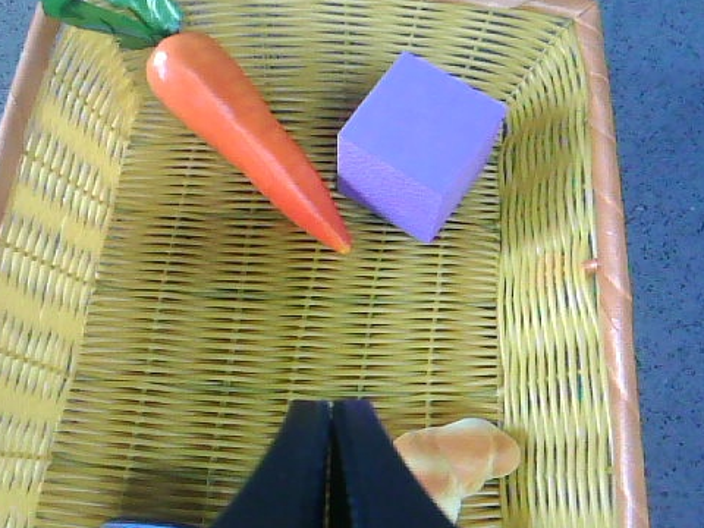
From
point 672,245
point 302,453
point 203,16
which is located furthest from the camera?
point 672,245

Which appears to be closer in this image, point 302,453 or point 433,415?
point 302,453

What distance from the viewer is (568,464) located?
0.320 metres

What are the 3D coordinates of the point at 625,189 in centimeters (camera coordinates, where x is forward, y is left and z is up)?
(42.3, -15.7, 4.2)

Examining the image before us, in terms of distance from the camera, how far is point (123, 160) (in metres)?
0.398

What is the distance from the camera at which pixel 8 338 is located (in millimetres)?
315

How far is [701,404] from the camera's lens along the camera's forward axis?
1.248 ft

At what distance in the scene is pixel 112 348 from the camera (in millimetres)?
361

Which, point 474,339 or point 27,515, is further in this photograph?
point 474,339

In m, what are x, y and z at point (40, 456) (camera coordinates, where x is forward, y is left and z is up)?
(0.329, 0.144, -0.089)

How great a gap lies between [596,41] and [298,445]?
0.339m

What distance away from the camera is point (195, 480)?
34.0cm

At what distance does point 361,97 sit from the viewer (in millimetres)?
416

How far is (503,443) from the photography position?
13.21 inches

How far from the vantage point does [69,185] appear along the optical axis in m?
0.358

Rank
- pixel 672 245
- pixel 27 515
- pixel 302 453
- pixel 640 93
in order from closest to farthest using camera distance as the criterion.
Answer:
pixel 302 453
pixel 27 515
pixel 672 245
pixel 640 93

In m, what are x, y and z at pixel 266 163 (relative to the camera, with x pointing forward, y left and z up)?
(0.367, 0.044, 0.051)

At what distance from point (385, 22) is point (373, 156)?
0.305ft

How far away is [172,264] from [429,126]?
0.151m

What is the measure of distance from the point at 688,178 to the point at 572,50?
0.112 m

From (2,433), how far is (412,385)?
7.49 inches

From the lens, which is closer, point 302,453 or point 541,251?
point 302,453

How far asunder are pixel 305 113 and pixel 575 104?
0.145 meters
